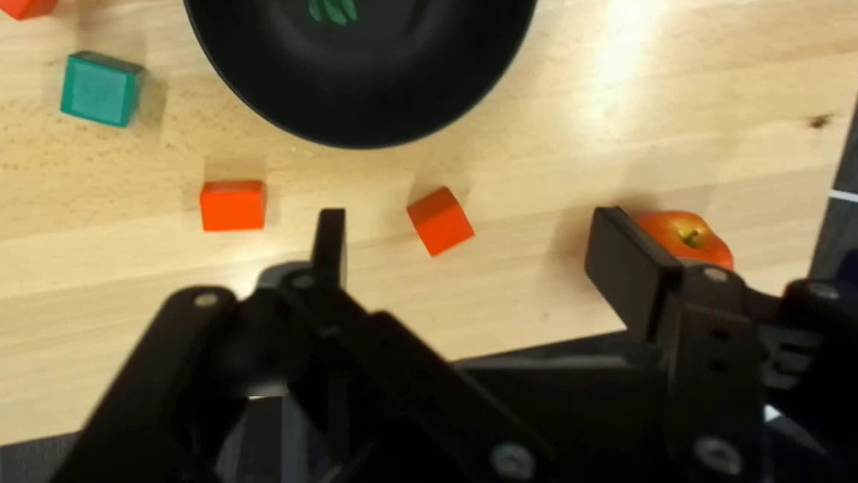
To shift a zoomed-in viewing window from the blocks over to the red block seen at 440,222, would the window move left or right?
right
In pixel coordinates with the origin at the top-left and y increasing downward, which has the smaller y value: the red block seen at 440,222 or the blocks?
the blocks
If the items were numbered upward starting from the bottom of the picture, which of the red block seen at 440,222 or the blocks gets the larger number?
the blocks
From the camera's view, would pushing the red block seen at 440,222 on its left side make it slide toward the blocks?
no
